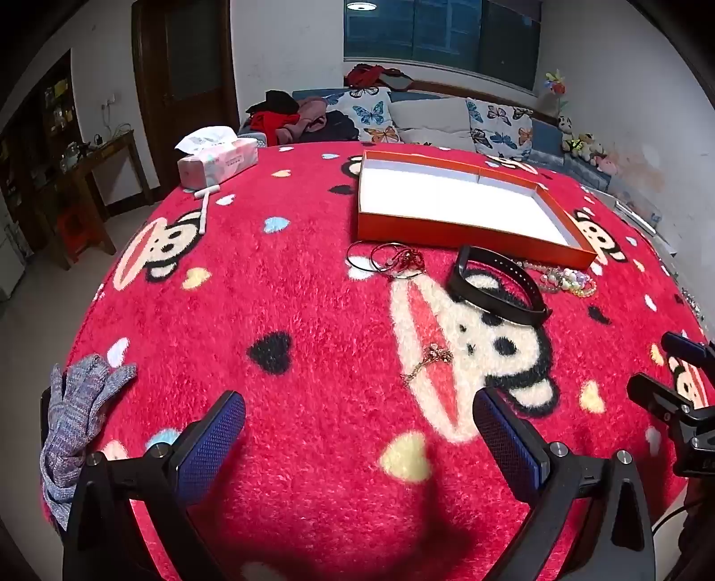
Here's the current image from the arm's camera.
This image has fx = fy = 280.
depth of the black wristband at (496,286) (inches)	8.9
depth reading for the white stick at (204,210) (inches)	12.1
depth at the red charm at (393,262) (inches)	9.5
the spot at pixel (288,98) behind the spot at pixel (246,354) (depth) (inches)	40.2
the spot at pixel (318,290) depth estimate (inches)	8.6
